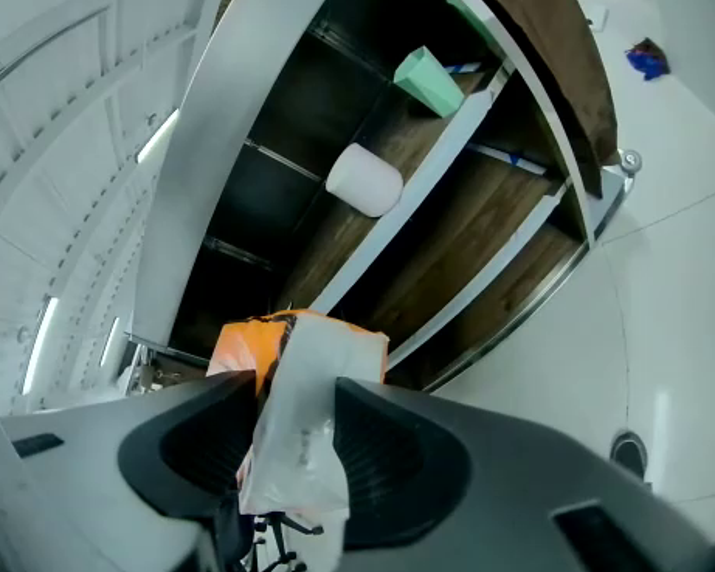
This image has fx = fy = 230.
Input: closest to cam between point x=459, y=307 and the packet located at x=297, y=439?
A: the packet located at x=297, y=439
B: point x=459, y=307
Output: A
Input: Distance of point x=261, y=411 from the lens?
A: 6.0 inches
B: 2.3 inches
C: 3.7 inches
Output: C
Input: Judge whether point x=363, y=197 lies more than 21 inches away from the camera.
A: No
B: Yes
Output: A
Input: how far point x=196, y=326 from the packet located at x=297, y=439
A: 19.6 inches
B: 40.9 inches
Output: A
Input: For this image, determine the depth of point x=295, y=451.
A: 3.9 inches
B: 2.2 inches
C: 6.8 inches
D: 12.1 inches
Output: A
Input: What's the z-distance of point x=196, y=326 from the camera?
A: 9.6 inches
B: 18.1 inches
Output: B
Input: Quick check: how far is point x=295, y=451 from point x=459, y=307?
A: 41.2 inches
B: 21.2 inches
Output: B
